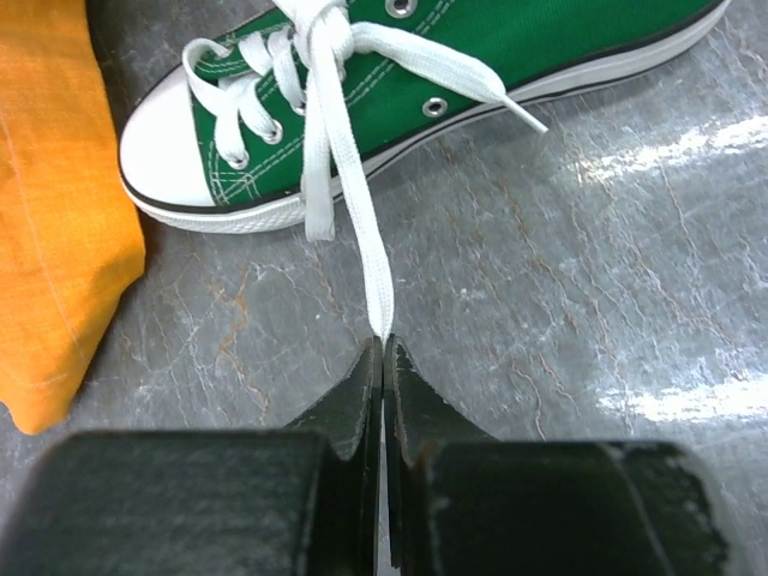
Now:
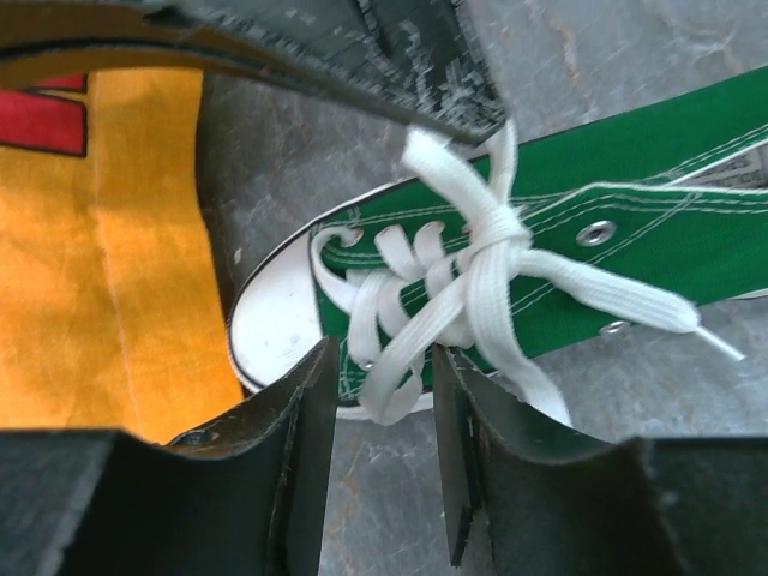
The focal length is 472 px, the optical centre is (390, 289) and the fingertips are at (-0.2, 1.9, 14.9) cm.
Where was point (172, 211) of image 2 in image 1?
[61, 45]
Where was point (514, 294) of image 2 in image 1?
[354, 74]
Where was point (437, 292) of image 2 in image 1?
[283, 77]
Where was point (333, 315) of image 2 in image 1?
[204, 119]
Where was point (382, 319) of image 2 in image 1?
[242, 114]
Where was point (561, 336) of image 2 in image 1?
[399, 120]
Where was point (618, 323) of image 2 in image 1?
[438, 100]
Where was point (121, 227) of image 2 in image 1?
[6, 53]
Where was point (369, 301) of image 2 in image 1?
[232, 100]
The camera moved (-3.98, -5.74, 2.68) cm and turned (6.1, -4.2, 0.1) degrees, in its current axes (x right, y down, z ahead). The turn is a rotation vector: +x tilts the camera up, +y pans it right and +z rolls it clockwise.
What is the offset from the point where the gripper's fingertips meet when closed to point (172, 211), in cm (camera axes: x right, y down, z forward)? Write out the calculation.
In image 1: (61, 45)
Lens distortion: small
Corrected for the turn = (61, 45) rotated by (-6.1, 4.2, -0.1) degrees = (123, 115)
Parallax in y = 115 - 211 = -96 px
Pixels from centre = 115 - 289 = -174 px
Depth = (focal length * move down - pixels from centre * move ahead) / parallax = (472 * (-5.74) - (-174) * 2.68) / (-96) = (-2709.28 - (-466.32)) / (-96) = -2242.96 / (-96) = 23.4 cm
Right of the camera = (x - centre x) * depth / focal length = (172 - 390) * 23.4 / 472 = -10.8 cm
Down from the camera = (y - centre y) * depth / focal length = (211 - 289) * 23.4 / 472 = -3.9 cm
From the fingertips = (right, down, depth) - fingertips = (-10.8, -3.9, 23.4) - (-0.2, 1.9, 14.9) = (-10.6, -5.8, 8.5) cm
Would the fingertips close on that exact spot? no
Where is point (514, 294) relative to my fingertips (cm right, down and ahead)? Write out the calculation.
In image 1: (354, 74)
Lens distortion: small
Corrected for the turn = (354, 74) rotated by (-6.1, 4.2, -0.1) degrees = (389, 133)
Parallax in y = 133 - 294 = -161 px
Pixels from centre = 133 - 289 = -156 px
Depth = (focal length * move down - pixels from centre * move ahead) / parallax = (472 * (-5.74) - (-156) * 2.68) / (-161) = (-2709.28 - (-418.08)) / (-161) = -2291.2 / (-161) = 14.2 cm
Right of the camera = (x - centre x) * depth / focal length = (514 - 390) * 14.2 / 472 = 3.7 cm
Down from the camera = (y - centre y) * depth / focal length = (294 - 289) * 14.2 / 472 = 0.2 cm
From the fingertips = (right, down, depth) - fingertips = (3.7, 0.2, 14.2) - (-0.2, 1.9, 14.9) = (3.9, -1.7, -0.7) cm
Would the fingertips close on that exact spot? maybe
